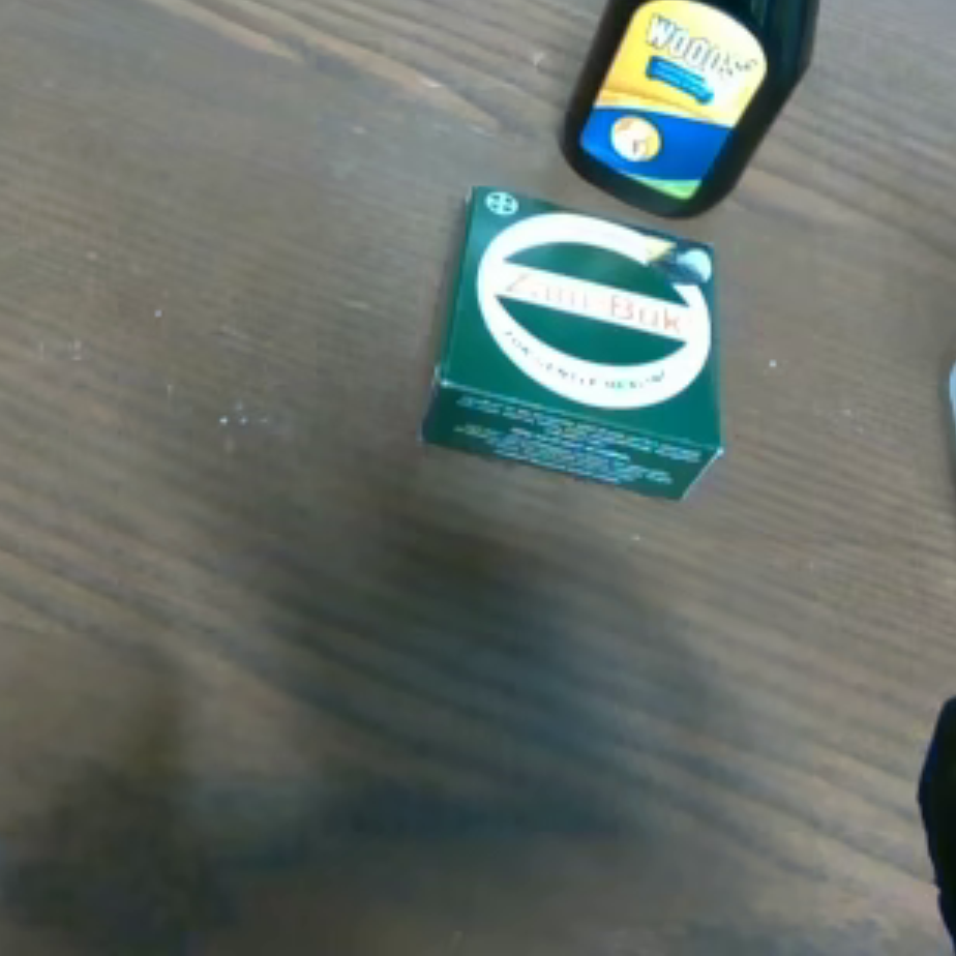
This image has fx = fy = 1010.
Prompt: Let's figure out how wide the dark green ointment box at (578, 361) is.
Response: 6 centimeters

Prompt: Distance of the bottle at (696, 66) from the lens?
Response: 25 centimeters

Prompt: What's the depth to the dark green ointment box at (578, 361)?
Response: 22 centimeters

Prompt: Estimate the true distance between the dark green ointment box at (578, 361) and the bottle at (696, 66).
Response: 9 centimeters

